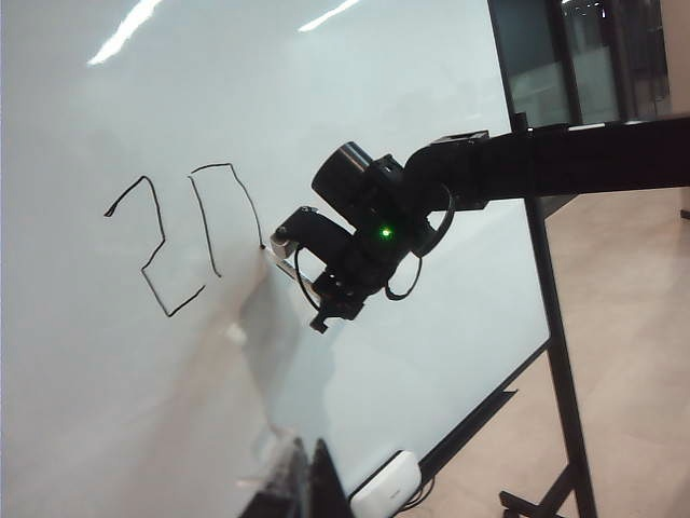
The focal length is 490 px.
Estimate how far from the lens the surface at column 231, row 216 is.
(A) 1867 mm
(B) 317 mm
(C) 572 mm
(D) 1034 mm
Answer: (C) 572 mm
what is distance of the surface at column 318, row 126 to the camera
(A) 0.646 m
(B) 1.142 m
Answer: (A) 0.646 m
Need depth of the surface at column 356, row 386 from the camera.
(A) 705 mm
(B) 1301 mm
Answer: (A) 705 mm
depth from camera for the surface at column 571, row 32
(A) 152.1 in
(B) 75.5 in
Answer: (A) 152.1 in
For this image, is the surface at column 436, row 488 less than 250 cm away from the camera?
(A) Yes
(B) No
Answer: (A) Yes
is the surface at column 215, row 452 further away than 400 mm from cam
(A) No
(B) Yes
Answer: (B) Yes
